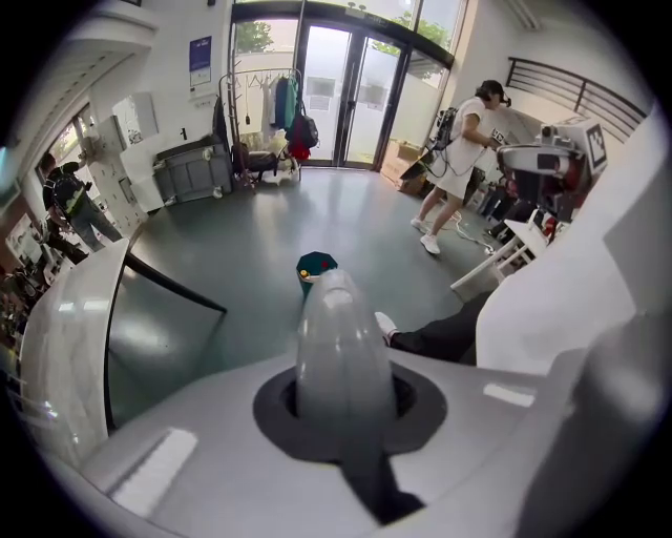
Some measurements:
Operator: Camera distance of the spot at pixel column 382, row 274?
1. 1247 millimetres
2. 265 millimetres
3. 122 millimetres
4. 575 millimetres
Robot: 1.
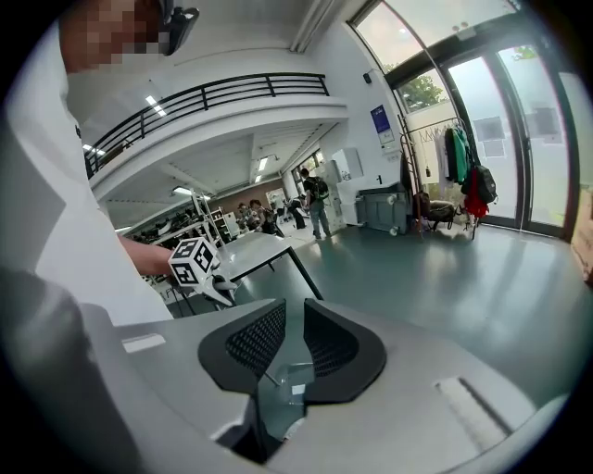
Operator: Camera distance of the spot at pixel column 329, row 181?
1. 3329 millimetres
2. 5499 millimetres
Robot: 1.
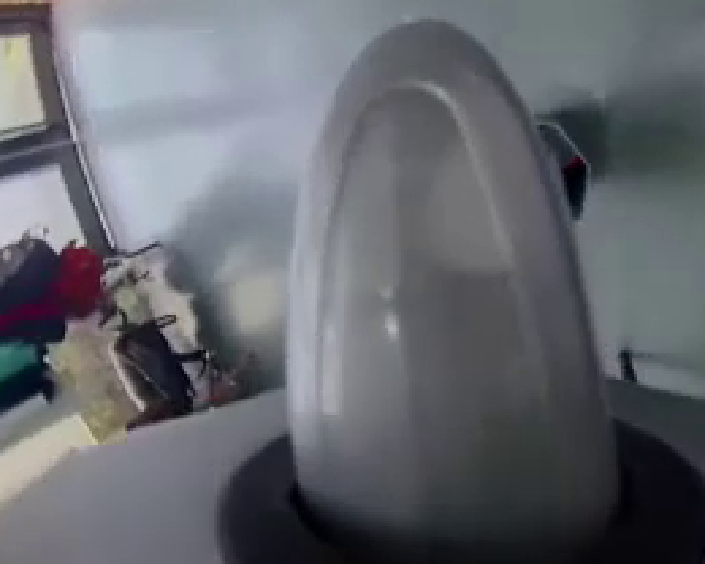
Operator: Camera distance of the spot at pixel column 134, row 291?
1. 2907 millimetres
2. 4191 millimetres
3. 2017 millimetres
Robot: 3.
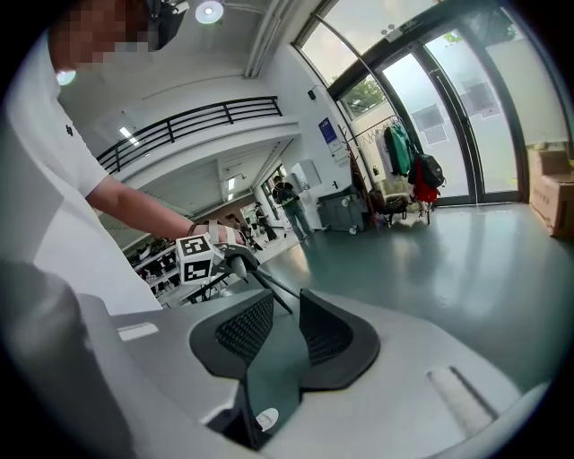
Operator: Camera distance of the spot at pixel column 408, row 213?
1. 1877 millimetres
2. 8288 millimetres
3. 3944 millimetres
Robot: 1.
